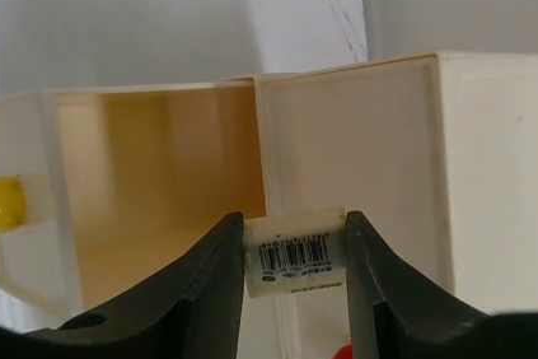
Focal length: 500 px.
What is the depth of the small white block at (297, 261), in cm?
13.9
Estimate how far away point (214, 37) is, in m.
0.387
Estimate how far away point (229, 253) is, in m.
0.118
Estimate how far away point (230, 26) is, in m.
0.399
